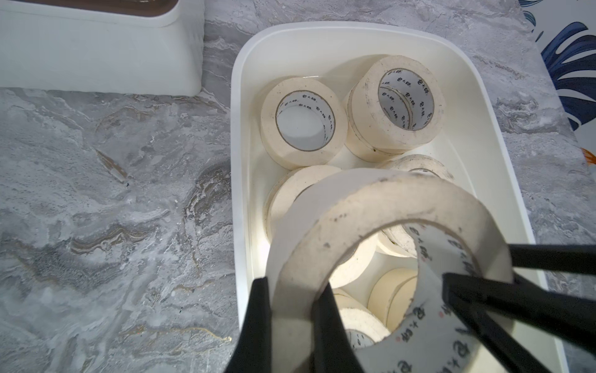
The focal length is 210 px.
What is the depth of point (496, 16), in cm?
44.8
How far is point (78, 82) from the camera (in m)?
0.236
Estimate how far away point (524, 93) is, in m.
0.415
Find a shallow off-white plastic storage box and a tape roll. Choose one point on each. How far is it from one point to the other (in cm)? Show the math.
Shallow off-white plastic storage box: at (330, 52), depth ≈ 27.7 cm
Tape roll: at (303, 113), depth ≈ 31.3 cm
Gap in the image plane ≈ 7.4 cm
Depth gap = 31.3 − 27.7 = 3.6 cm
Distance = √(gap in the image plane² + depth gap²) = √(7.4² + 3.6²) = 8.2 cm
